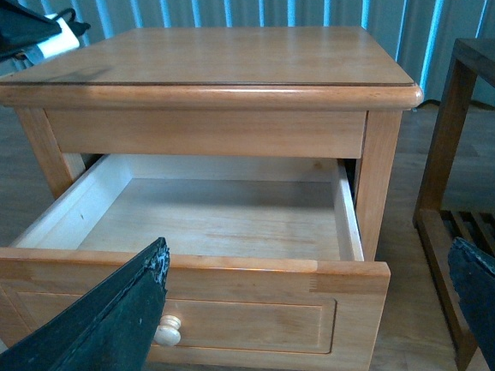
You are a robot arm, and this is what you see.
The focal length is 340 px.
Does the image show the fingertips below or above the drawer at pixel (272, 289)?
above
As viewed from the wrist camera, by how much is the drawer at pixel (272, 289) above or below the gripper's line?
5.9 in down
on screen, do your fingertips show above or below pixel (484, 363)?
above
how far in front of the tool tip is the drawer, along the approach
around 4.4 in
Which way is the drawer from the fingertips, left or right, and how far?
0.4 in to the left
